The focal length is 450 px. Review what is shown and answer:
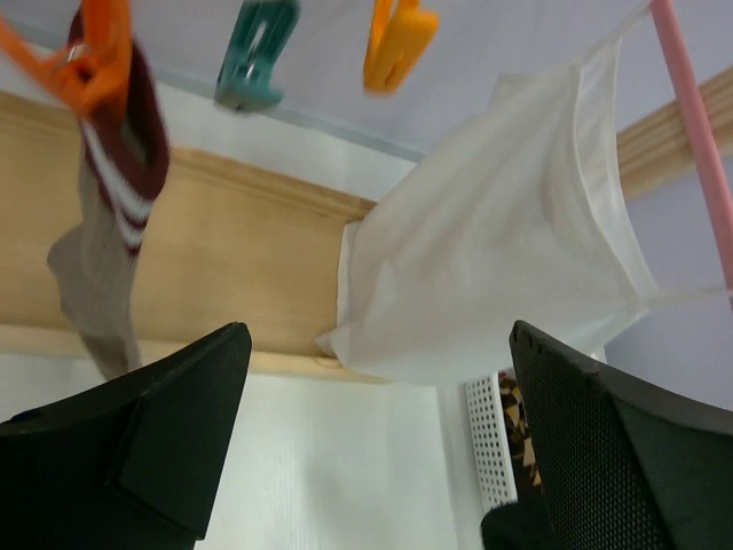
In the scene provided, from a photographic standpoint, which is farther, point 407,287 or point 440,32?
point 440,32

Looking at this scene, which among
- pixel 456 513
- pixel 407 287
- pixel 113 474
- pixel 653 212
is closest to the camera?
pixel 113 474

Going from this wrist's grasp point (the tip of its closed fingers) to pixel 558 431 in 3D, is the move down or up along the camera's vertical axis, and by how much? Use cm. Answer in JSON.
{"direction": "down", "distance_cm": 1.8}

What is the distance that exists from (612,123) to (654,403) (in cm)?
30.9

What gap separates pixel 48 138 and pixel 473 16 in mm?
496

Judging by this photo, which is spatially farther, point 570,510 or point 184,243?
point 184,243

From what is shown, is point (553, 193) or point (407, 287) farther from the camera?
point (407, 287)

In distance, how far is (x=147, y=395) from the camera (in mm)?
89

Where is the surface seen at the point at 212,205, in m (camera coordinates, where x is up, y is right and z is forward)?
(0.085, -0.194, 0.542)

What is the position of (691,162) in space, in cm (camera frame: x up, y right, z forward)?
(7.2, 20.1, 27.9)

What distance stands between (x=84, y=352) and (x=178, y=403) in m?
0.37

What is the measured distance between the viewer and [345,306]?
0.58m

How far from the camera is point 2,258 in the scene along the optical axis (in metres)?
0.42

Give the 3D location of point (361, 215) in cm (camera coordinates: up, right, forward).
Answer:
(8.2, -1.5, 61.8)

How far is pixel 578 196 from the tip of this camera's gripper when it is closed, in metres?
0.24

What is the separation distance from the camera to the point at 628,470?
2.99 inches

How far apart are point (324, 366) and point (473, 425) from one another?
0.25 meters

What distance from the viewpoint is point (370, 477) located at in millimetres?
541

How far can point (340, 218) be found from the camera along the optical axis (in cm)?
62.4

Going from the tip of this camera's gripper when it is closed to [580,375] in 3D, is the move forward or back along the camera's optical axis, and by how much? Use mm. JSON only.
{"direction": "back", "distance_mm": 53}

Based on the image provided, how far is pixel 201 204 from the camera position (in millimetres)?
536

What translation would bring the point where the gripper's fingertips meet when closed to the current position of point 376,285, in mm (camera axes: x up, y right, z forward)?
(7, 4, 381)

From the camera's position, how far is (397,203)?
526mm

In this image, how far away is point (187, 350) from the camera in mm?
119

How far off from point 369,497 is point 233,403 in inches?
18.07

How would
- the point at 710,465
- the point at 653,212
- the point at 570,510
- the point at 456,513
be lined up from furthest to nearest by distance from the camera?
1. the point at 653,212
2. the point at 456,513
3. the point at 570,510
4. the point at 710,465

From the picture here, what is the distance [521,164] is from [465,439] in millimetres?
409
